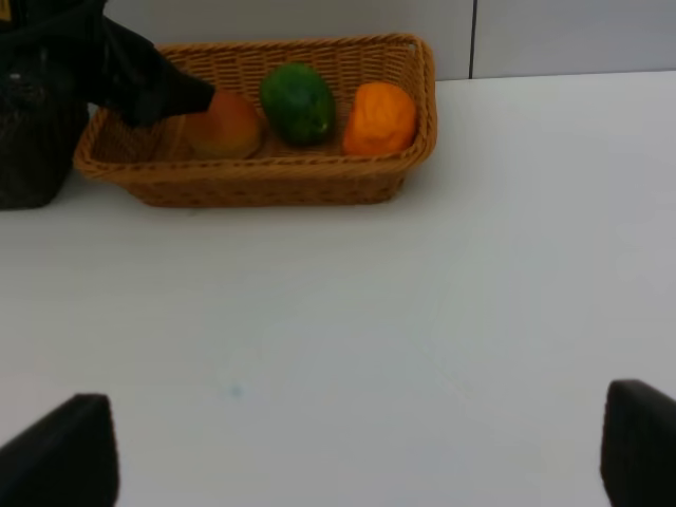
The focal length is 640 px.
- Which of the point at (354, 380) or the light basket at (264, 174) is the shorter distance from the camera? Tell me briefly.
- It's the point at (354, 380).
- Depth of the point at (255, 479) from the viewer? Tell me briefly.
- 411mm.
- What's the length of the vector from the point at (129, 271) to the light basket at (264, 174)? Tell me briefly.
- Approximately 141mm.
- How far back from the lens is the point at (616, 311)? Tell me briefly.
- Approximately 480mm.
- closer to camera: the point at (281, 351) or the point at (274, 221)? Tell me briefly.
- The point at (281, 351), by the look of it.
